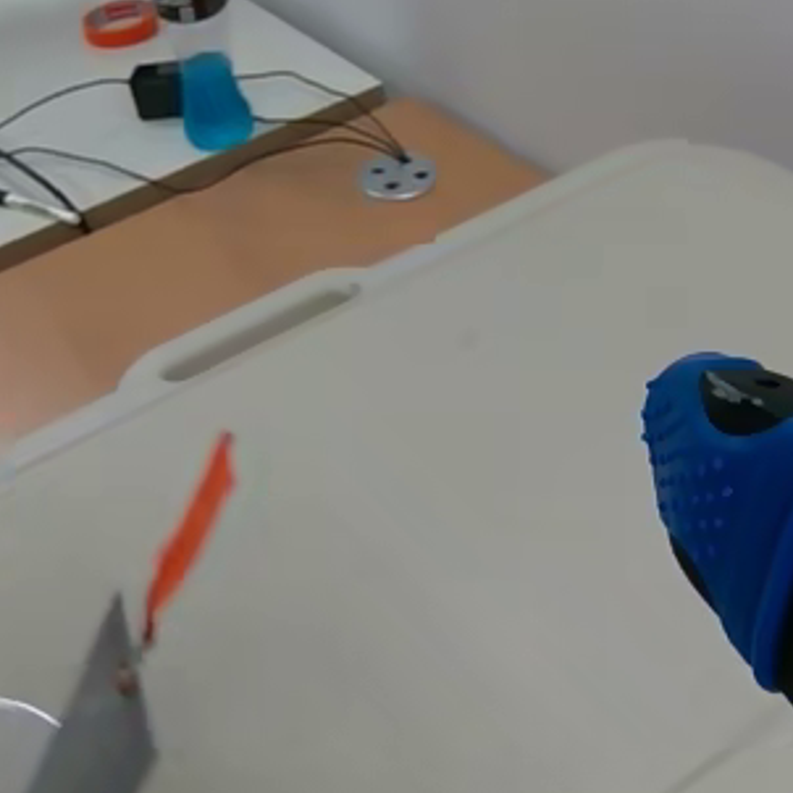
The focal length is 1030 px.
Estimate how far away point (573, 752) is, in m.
0.32
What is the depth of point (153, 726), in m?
0.34
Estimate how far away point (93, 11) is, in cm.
125.1
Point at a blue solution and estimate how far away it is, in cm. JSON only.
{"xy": [214, 106], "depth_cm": 99.1}
